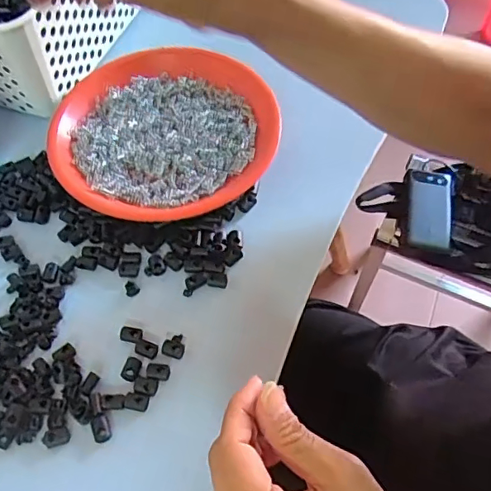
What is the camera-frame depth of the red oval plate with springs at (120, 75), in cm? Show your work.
Edges: (46, 134), (281, 134)
Physical size parallel to the image plane ≈ 20.9 cm
Size in the image = 281 − 46 = 235 px
Focal length ≈ 510 px
Distance = focal length × physical size / size in the image = 510 × 20.9 / 235 = 45.4 cm
